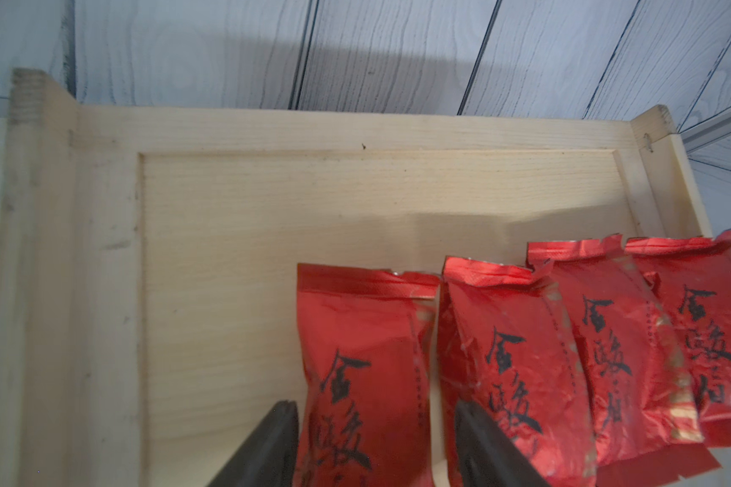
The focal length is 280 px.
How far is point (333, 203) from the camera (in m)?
0.126
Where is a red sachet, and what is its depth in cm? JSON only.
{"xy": [701, 272], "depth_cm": 13.7}
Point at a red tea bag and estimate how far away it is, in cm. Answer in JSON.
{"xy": [509, 364], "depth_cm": 10.3}
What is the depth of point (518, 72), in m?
0.341
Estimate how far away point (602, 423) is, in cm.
11.6
